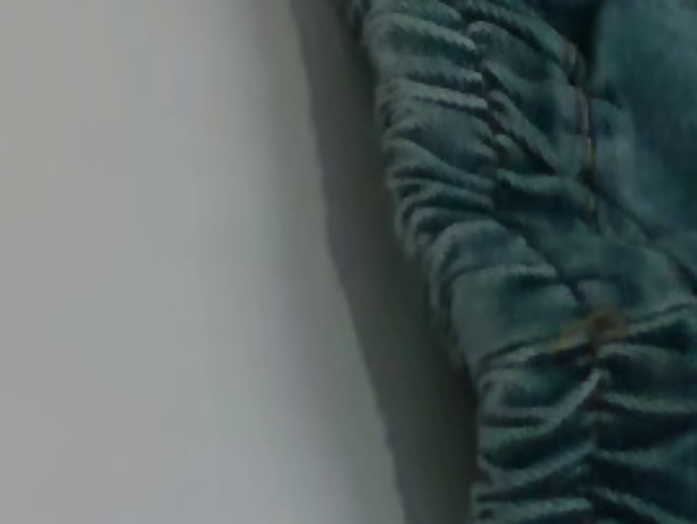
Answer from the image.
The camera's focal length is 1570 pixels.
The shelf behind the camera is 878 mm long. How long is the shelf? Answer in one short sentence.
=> The shelf is 878 mm long.
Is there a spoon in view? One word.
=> No
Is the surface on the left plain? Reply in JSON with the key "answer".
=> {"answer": "yes"}
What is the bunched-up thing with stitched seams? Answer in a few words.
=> A denim garment
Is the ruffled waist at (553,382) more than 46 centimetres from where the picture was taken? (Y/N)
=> N
